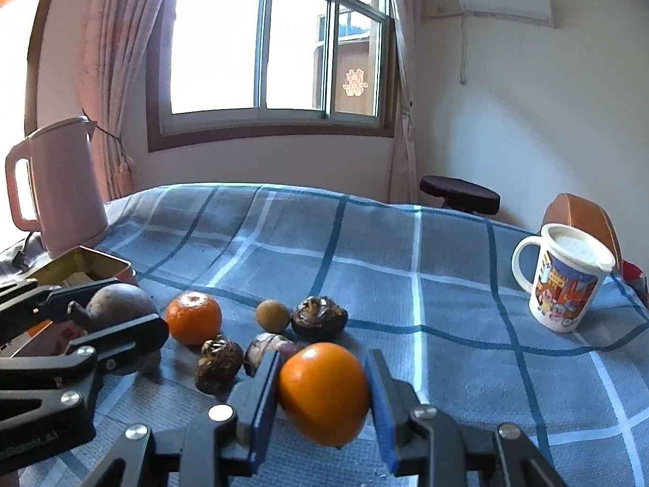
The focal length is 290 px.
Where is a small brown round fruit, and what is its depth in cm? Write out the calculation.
Position in the image: (272, 316)
Endpoints: (257, 306), (287, 326)
Apparent span = √((287 - 257)² + (326 - 306)²) = 36 px
True span ≈ 3.0 cm
Distance from the camera = focal length × true span / apparent span = 290 × 3.0 / 36 = 24.2 cm
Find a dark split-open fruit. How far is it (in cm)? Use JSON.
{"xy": [319, 319], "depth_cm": 22.2}
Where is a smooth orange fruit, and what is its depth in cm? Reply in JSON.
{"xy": [323, 393], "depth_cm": 9.3}
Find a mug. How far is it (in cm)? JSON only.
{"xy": [563, 285], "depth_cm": 21.5}
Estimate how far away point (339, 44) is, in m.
1.443
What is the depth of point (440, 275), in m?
0.322
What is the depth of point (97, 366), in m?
0.086
